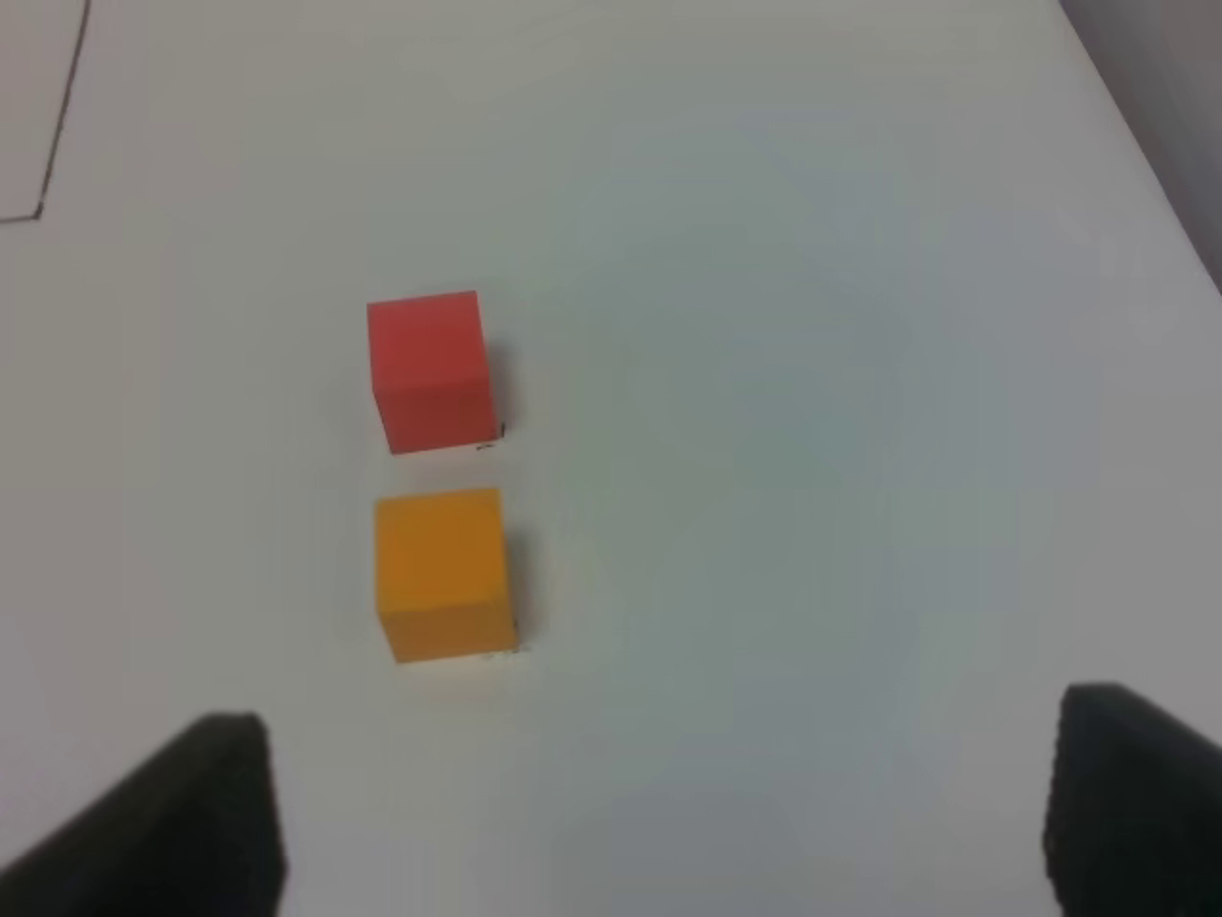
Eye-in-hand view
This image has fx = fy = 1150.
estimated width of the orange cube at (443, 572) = 0.040 m
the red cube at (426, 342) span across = 0.039 m
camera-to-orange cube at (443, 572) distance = 0.354 m
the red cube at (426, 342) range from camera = 0.403 m
